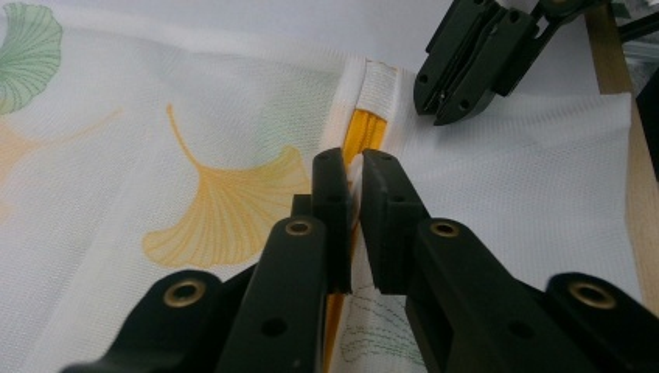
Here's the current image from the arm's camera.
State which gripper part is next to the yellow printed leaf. The left jaw of the nearer black gripper is next to the yellow printed leaf.
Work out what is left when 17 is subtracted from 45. 28
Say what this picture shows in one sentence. It shows a close-up of black robotic grippers working over a white, leaf-patterned mesh fabric item with an orange zipper.
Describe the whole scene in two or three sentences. Black gripper jaws reach in from the bottom of the view and close near a strip on a white mesh fabric item printed with leaves. Another black gripper is visible at the upper right. The fabric lies on a pale surface with a wood-coloured edge on the right.
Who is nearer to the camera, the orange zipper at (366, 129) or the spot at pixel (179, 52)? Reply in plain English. Comparing how far the orange zipper at (366, 129) and the spot at pixel (179, 52) are from the camera, the nearer is the orange zipper at (366, 129).
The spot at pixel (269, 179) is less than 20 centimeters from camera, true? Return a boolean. True
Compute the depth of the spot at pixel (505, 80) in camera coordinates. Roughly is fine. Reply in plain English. The camera depth at the spot at pixel (505, 80) is 11 centimeters.
